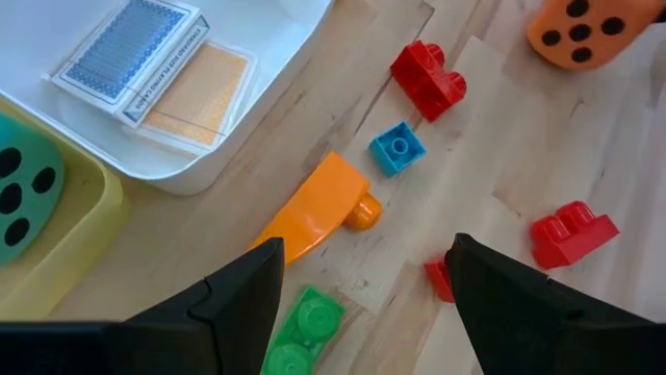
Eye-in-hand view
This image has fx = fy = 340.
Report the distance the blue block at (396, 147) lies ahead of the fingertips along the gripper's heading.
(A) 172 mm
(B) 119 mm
(A) 172 mm
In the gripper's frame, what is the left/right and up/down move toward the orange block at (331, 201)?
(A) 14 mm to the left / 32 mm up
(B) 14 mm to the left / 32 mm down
(B) 14 mm to the left / 32 mm down
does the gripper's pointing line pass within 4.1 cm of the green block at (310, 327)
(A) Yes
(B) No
(B) No
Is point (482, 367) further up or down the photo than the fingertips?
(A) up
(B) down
(B) down
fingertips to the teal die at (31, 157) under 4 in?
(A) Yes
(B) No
(B) No
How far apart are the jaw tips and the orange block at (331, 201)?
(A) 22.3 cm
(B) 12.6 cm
(B) 12.6 cm
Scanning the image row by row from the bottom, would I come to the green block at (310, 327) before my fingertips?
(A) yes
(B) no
(A) yes
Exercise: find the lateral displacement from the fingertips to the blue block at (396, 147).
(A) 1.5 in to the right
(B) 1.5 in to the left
(A) 1.5 in to the right
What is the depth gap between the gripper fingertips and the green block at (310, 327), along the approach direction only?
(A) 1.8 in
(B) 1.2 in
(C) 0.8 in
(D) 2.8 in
(D) 2.8 in
